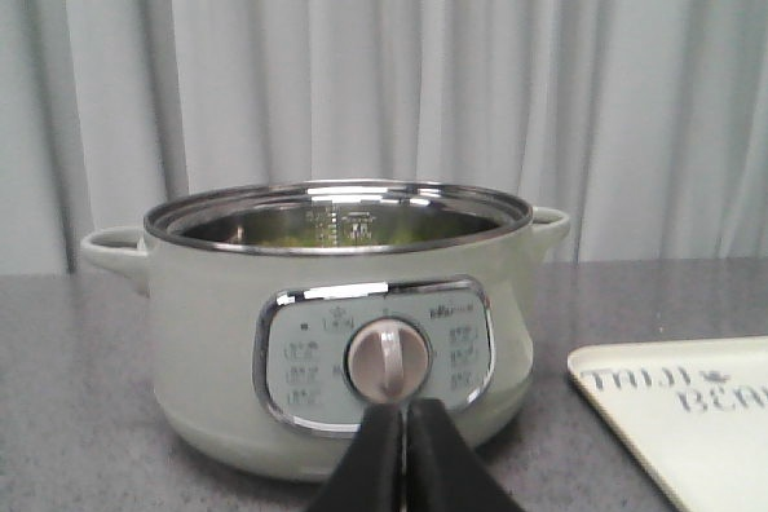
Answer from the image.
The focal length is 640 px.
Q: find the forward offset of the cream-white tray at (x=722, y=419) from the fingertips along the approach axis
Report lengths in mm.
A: 246 mm along the approach axis.
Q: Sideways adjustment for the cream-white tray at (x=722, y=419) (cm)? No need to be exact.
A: Maybe 21 cm right.
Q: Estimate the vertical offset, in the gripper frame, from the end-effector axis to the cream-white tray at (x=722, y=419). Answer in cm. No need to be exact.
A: Move the gripper 16 cm down.
